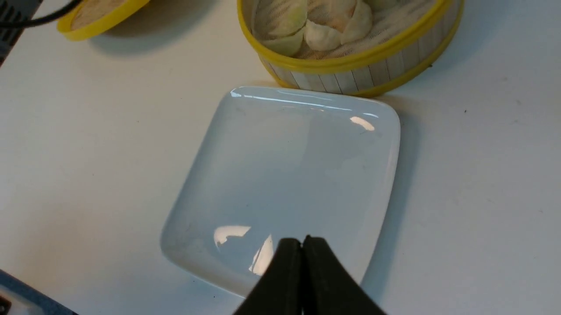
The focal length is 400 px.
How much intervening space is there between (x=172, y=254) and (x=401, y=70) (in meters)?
0.329

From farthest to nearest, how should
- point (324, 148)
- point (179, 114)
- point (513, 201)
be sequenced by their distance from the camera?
point (179, 114), point (324, 148), point (513, 201)

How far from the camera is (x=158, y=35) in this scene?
0.649m

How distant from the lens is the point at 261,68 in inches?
21.25

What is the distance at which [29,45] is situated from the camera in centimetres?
78.1

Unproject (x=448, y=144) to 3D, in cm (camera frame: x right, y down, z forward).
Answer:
(16.4, -2.1, 41.0)

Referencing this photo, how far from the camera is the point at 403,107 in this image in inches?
17.53

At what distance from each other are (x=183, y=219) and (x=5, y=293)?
286 mm

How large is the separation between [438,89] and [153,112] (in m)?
0.388

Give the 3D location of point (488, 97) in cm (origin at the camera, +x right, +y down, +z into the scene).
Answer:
(20.8, -7.0, 41.6)

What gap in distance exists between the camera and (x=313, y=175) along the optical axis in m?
0.443

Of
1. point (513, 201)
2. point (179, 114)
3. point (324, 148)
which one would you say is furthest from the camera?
point (179, 114)

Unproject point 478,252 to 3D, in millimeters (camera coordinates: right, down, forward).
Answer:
(171, 79, 360)

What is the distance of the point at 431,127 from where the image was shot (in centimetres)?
42.4

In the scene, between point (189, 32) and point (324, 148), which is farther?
point (189, 32)

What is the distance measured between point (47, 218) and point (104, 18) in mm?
294

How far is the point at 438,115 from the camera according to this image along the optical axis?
42.7cm

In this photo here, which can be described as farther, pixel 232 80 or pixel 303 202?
pixel 232 80

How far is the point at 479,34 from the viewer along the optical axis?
1.474ft

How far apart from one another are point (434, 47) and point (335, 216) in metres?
0.213

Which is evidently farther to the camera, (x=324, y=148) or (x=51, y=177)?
(x=51, y=177)

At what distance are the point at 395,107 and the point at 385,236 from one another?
0.149 m

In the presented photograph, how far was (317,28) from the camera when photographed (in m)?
0.469
